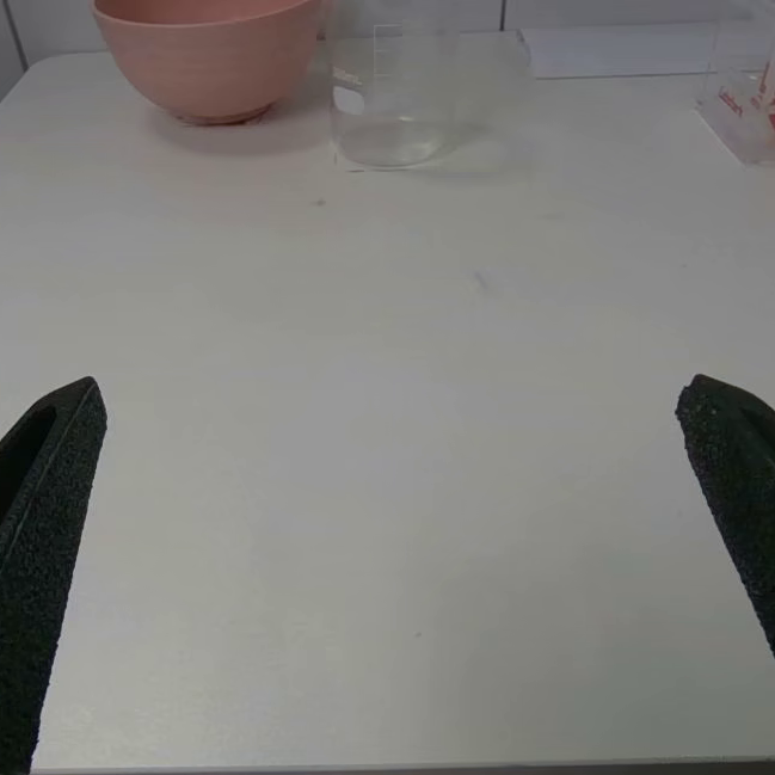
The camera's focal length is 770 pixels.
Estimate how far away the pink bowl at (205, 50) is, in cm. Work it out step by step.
Real size: about 12.3 cm
Edge pixels: (116, 63), (312, 63)
Apparent size = 312 - 116 = 196 px
Distance = focal length * real size / apparent size = 770 * 12.3 / 196 = 48.3 cm
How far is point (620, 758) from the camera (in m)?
0.207
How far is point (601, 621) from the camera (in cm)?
23.7
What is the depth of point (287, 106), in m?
0.512
